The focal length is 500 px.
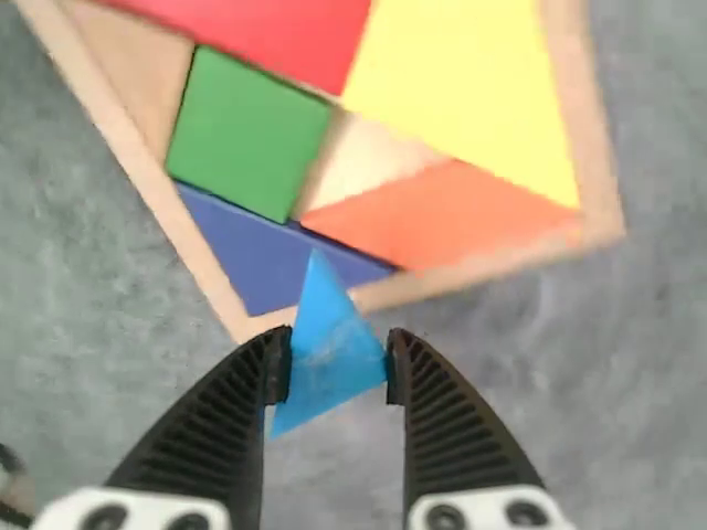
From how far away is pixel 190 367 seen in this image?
7.13 inches

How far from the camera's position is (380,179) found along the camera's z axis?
0.142 metres

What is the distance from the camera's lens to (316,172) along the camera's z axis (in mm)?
142

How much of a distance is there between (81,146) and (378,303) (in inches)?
3.87

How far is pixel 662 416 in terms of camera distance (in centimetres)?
18.0

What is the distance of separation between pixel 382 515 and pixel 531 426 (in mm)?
78

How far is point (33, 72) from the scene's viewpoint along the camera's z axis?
136 millimetres

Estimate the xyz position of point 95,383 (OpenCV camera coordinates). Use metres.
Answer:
(-0.101, 0.044, 0.188)

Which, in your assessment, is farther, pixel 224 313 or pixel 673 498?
pixel 673 498

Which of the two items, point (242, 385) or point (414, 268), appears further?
point (414, 268)

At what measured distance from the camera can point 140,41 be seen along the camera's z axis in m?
0.124

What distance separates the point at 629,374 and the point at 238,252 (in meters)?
0.137

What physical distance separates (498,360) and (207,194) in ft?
0.356

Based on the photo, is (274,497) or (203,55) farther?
(274,497)

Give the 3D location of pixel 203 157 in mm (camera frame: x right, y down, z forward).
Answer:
(-43, -29, 133)

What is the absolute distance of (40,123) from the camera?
0.142 meters

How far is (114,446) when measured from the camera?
0.665 feet

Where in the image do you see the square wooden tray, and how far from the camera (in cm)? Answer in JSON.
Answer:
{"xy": [603, 166], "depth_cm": 12.9}
